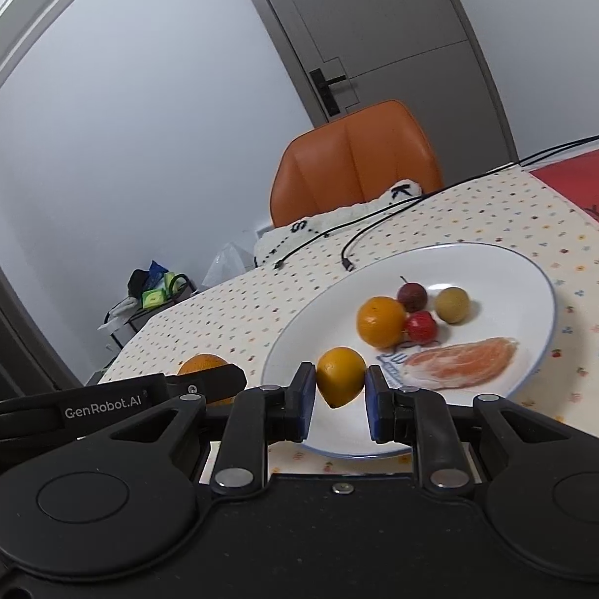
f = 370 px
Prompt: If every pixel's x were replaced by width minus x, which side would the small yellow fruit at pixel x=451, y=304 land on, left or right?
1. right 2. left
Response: 2. left

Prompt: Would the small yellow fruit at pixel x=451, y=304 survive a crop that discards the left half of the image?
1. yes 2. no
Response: 1. yes

